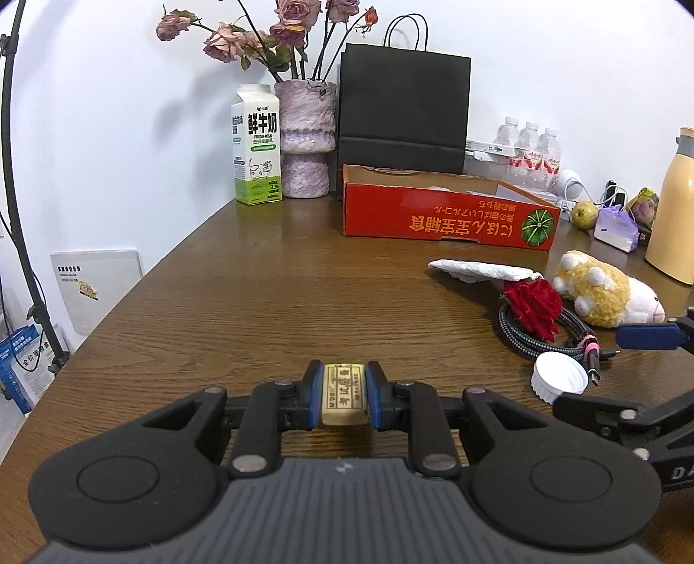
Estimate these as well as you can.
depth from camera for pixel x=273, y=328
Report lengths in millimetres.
around 240 millimeters
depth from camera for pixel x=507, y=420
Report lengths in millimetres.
around 81 millimeters
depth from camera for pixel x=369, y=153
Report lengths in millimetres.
around 589 millimeters
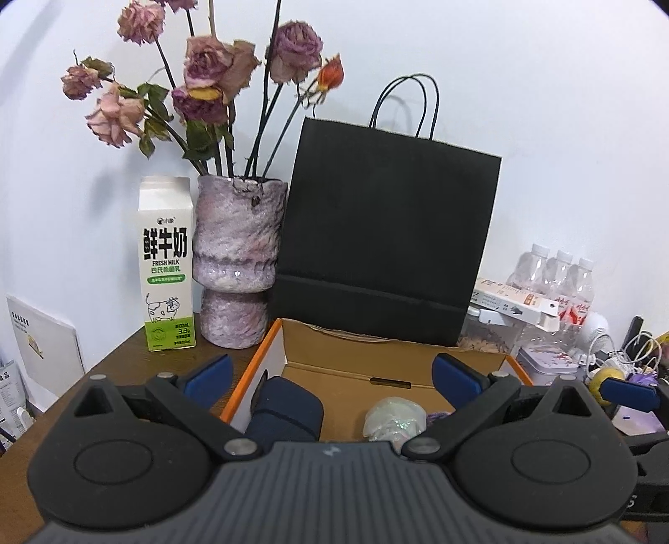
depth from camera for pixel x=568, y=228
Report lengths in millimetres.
around 449 millimeters
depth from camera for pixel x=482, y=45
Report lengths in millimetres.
around 371 millimeters
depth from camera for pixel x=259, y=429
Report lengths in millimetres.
around 245 millimeters
